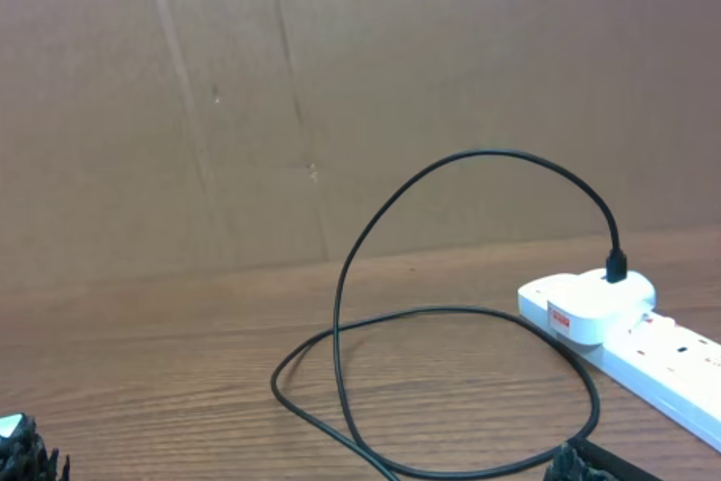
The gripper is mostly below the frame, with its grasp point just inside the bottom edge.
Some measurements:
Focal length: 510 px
Prompt: Would the hand remain short of the socket seen at (667, 349) following a 0.1 meters forward move along its axis? (yes/no)
Response: Yes.

Prompt: Tell me how much farther the gripper must advance to line up with the charger seen at (600, 306). Reply in plain English.
Response: 0.242 meters forward.

Prompt: My fingers vs the charger seen at (600, 306): how far apart, left to right? Reply in plain English.
Response: Around 0.201 meters to the right.

